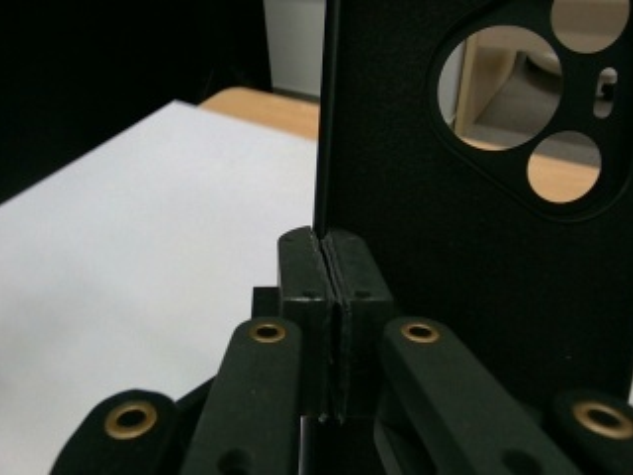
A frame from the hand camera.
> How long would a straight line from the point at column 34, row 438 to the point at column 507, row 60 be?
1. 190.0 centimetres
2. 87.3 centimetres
1
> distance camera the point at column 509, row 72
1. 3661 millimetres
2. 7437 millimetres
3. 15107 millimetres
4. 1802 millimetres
4
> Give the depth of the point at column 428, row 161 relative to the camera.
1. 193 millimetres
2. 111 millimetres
2
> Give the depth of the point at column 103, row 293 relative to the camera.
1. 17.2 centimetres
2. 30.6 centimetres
2
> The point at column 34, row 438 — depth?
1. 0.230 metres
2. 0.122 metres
1
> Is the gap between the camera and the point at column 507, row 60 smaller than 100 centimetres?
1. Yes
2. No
2
